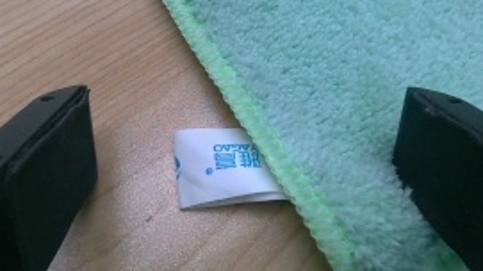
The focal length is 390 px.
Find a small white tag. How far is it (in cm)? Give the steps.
Location: (225, 177)
Edges: (225, 129), (233, 202)
Apparent size = √((233 - 225)² + (202 - 129)²) = 73 px
Real size ≈ 1.8 cm
Distance from the camera = focal length · real size / apparent size = 390 · 1.8 / 73 = 9.6 cm
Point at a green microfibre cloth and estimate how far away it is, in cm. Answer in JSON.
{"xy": [343, 2], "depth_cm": 11.2}
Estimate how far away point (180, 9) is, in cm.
11.2
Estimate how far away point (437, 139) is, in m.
0.076
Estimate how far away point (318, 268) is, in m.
0.092
